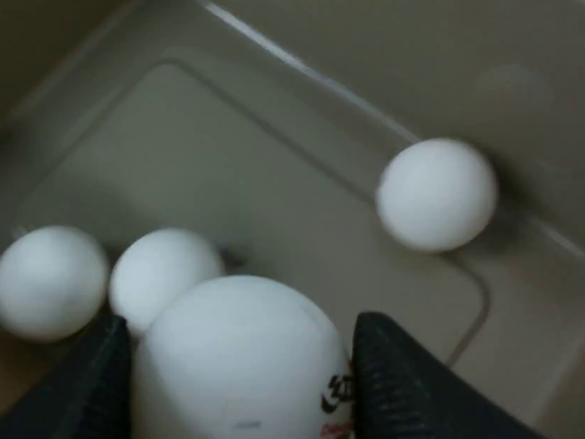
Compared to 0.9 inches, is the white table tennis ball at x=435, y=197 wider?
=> yep
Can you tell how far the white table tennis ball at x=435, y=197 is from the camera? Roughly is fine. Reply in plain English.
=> 9 inches, roughly.
